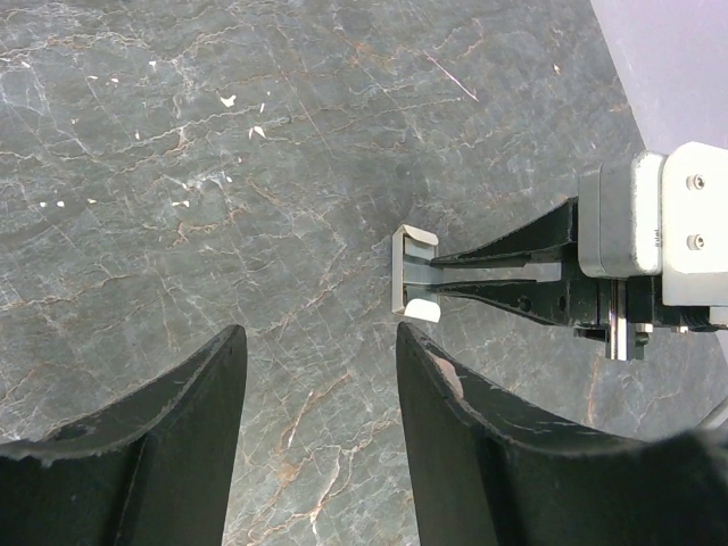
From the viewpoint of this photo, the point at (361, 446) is 28.6 centimeters away.
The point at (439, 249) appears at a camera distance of 37.3 centimeters.
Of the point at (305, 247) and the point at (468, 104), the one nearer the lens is the point at (305, 247).
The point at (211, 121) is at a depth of 28.0 centimeters.
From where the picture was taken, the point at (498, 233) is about 42.3 centimeters away.
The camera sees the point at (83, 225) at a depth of 22.3 centimeters.
